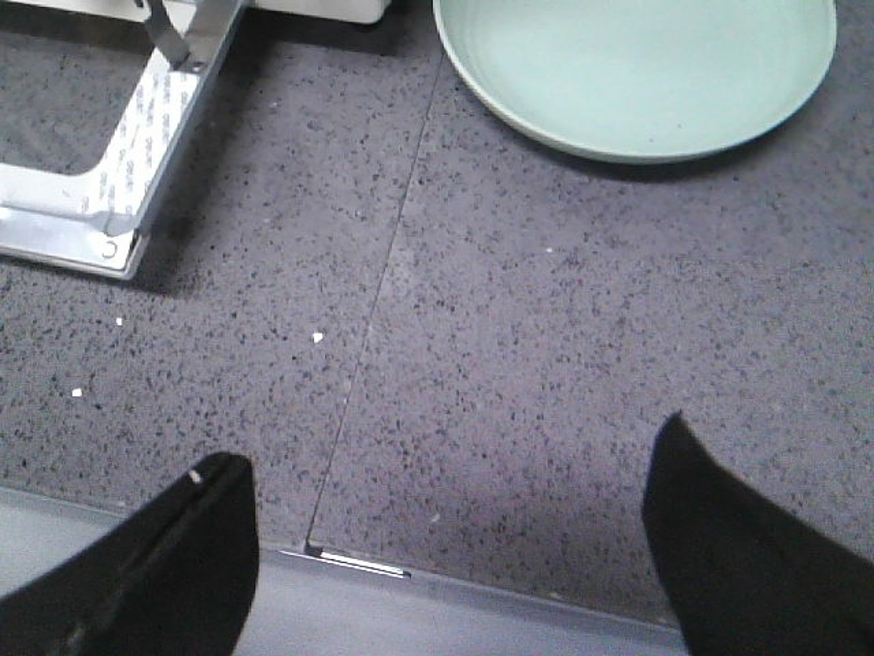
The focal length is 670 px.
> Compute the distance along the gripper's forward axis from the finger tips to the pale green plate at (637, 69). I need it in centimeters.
27
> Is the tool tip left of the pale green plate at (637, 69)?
yes
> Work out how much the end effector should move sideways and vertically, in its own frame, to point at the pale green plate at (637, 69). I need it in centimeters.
10 right / 7 up
